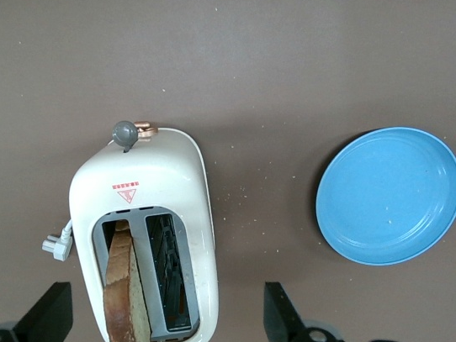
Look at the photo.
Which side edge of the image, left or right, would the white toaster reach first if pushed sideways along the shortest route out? left
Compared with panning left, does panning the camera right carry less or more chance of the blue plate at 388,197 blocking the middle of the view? more
